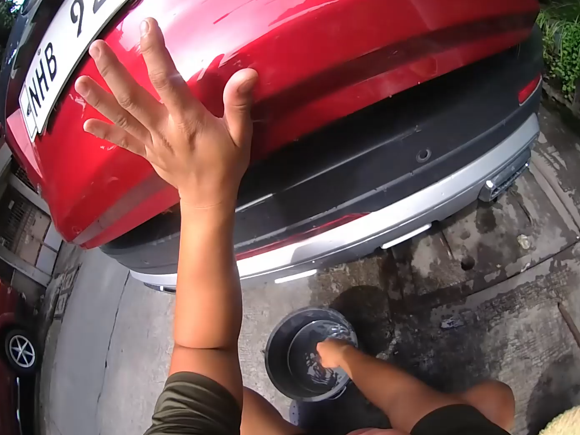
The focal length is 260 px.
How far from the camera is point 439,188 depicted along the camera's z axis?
1.270 ft

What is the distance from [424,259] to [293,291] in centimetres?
53.1

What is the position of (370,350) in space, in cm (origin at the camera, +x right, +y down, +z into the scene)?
(25.3, 43.0, 71.9)

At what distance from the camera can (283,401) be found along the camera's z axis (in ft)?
2.463

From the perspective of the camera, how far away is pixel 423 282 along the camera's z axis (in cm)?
77.6

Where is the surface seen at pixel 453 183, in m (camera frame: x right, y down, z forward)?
(0.287, -0.060, 0.382)

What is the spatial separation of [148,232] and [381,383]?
52.3 cm

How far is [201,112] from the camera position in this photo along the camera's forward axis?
175mm

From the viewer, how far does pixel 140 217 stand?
13.29 inches

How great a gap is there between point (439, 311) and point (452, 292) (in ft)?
0.257

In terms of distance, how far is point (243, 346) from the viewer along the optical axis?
97.4cm

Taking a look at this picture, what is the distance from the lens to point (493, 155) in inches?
14.03

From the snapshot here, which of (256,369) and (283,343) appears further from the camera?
(256,369)

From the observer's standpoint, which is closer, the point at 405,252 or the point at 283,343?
the point at 283,343

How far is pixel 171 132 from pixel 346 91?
16.2 centimetres

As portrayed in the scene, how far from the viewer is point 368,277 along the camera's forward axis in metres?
0.888

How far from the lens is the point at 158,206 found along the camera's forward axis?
319mm

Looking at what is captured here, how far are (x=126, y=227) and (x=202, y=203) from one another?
224 mm

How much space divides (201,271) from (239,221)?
0.482ft

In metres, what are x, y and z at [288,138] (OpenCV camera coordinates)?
(-0.002, -0.079, 0.250)
